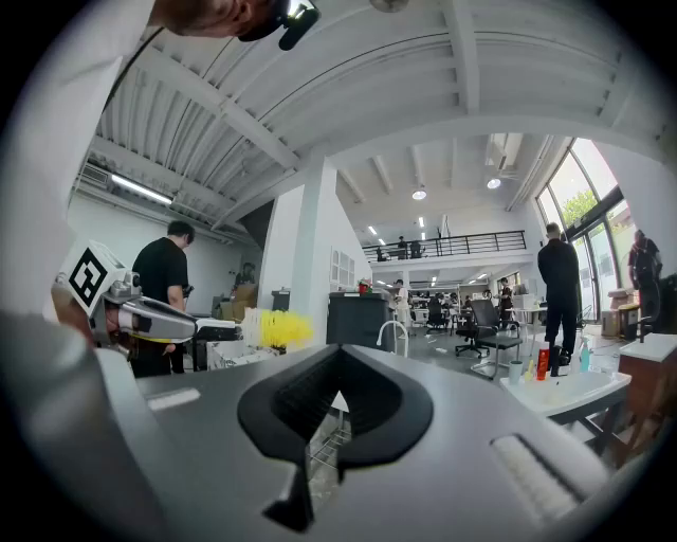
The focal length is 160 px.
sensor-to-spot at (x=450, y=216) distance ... 5.34m
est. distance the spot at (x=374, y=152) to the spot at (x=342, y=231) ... 1.93m
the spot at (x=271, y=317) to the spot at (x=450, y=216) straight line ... 6.99m
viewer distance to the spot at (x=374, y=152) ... 1.36m
